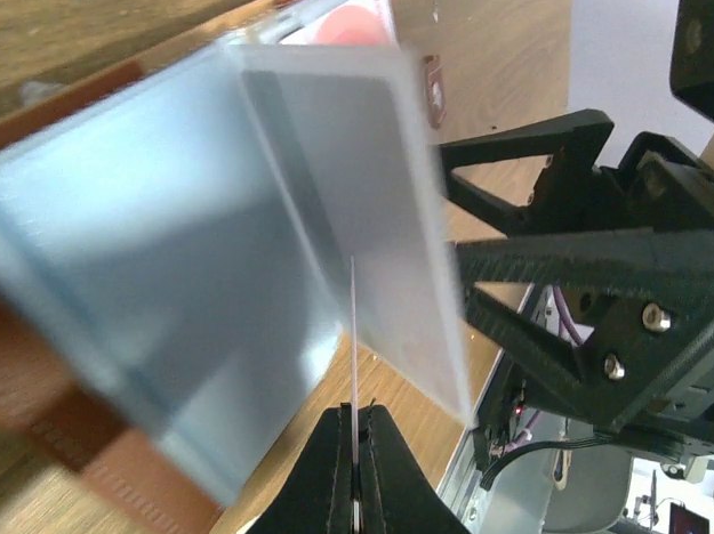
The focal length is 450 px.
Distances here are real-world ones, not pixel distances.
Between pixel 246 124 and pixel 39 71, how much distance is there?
0.138 feet

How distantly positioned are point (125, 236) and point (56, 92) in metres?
0.03

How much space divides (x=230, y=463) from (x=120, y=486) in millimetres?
32

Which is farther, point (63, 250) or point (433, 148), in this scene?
point (433, 148)

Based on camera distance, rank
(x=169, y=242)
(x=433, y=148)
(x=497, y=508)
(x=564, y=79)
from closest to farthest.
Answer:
1. (x=169, y=242)
2. (x=433, y=148)
3. (x=497, y=508)
4. (x=564, y=79)

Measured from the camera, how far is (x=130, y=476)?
99 mm

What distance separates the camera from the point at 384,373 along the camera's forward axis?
0.653 feet

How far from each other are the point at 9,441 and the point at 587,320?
180 mm

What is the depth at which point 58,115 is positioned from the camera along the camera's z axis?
0.08m

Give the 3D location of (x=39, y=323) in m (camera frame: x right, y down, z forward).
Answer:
(-0.058, 0.010, 0.080)

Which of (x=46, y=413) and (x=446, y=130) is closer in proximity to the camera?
(x=46, y=413)

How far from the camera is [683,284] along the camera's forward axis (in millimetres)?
108

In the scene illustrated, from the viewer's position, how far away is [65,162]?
78mm

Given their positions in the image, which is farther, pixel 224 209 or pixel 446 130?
pixel 446 130

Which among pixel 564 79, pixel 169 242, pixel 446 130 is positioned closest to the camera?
pixel 169 242

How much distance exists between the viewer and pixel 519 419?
0.40m

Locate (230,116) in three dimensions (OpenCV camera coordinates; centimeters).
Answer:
(-2.9, -3.5, 10.4)

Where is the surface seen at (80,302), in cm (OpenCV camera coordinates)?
(-5.3, 0.7, 8.5)

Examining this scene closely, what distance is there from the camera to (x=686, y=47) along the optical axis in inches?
5.99

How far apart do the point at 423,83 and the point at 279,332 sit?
12.6 cm

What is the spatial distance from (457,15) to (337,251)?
16.0 cm

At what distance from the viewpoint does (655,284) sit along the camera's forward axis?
0.11 m

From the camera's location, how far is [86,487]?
0.298 ft
